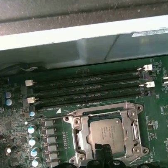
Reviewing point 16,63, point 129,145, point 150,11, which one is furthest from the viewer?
point 129,145

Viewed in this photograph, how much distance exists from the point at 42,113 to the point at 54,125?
0.022 m

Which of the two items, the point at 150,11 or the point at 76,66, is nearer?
the point at 150,11

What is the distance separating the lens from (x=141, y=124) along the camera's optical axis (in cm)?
20.8

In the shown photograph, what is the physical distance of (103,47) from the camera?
13.3 centimetres

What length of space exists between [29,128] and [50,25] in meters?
0.168

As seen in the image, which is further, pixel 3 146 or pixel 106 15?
pixel 3 146

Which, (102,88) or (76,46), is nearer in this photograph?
(76,46)

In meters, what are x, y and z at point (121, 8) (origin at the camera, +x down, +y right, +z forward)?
(-0.029, 0.014, 0.063)

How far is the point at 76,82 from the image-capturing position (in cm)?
21.0

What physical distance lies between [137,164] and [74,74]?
14.0cm

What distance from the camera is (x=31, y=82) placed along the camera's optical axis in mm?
196

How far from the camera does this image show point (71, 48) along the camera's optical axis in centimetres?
14.5

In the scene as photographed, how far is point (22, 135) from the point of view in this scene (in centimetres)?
21.2

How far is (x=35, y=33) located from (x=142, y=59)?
0.572ft

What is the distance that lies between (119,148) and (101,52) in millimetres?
122

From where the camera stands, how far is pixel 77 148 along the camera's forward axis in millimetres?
206

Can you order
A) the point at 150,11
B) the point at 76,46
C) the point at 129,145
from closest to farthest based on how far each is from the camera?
the point at 150,11, the point at 76,46, the point at 129,145

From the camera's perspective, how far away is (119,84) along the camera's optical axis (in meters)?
0.208

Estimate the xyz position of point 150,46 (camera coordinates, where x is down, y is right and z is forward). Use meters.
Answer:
(-0.036, 0.063, 0.154)

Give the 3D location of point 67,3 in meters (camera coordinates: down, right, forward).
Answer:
(-0.030, -0.006, 0.062)

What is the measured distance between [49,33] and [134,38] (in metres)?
0.074

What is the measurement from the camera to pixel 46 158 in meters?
0.210
